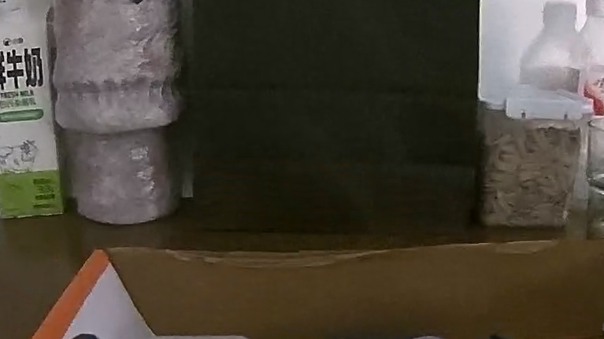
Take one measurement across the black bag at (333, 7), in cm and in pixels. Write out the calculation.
Real span ≈ 24.6 cm
Endpoints: (193, 7), (478, 9)
Span in the image = sqrt((478 - 193)^2 + (9 - 7)^2) = 285 px
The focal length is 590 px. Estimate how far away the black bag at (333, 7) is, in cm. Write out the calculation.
Depth = focal length * real span / span in the image = 590 * 24.6 / 285 = 50.9 cm
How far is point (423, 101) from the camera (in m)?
0.499
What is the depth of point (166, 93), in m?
0.533
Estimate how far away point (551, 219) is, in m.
0.538
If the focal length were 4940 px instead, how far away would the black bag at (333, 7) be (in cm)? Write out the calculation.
Depth = focal length * real span / span in the image = 4940 * 24.6 / 285 = 426.4 cm
